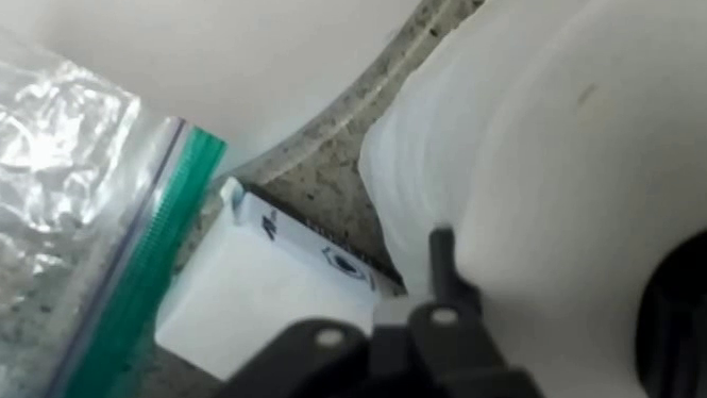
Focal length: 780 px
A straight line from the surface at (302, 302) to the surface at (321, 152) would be five centimetres long.
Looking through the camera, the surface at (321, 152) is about twenty-four centimetres away.
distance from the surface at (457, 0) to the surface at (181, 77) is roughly nine centimetres
